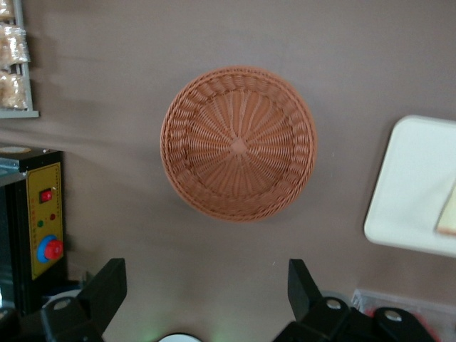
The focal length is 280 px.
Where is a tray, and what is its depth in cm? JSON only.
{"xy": [413, 185], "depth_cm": 56.2}
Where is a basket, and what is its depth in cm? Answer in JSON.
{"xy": [239, 142], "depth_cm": 56.3}
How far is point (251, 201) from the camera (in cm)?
57.1
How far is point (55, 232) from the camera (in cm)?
61.2
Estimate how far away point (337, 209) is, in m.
0.589
